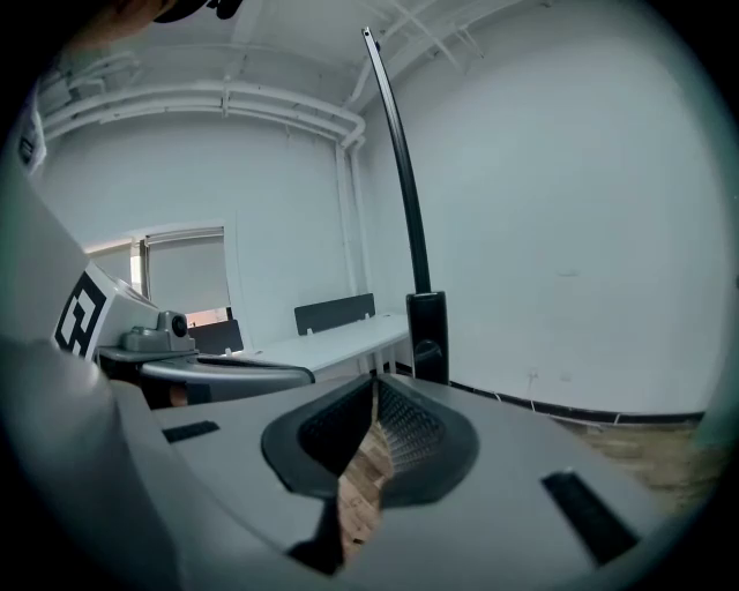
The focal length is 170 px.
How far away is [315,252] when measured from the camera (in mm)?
1543

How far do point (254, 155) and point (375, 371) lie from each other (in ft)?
8.382

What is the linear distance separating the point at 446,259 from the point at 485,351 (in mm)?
837

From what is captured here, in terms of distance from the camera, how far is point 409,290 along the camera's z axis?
1.711 meters

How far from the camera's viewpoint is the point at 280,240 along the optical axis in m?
1.351

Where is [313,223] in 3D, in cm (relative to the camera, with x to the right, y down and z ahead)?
(-54.7, -63.1, 153.2)

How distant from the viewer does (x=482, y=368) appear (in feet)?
4.147

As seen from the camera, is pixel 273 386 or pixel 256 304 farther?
pixel 256 304

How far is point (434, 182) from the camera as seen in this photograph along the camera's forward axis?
134.1 cm

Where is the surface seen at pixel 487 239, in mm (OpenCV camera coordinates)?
(852, -375, 1118)

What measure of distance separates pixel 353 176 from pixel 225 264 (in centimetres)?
157.4

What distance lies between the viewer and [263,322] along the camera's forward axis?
1256mm

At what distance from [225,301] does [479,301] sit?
6.519ft

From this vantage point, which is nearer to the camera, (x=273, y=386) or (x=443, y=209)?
(x=273, y=386)

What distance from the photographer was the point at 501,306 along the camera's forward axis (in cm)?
111.1

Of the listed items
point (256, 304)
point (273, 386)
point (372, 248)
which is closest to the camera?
point (273, 386)

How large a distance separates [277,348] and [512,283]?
173.5 centimetres

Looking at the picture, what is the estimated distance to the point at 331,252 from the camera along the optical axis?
1.638 meters

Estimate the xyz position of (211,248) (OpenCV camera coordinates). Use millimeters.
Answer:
(-1256, -328, 1066)

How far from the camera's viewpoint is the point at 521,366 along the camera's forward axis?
3.321ft

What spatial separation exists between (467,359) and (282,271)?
1.756m

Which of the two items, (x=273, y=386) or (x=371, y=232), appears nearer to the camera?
(x=273, y=386)

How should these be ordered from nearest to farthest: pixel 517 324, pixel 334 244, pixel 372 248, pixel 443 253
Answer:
1. pixel 517 324
2. pixel 443 253
3. pixel 334 244
4. pixel 372 248
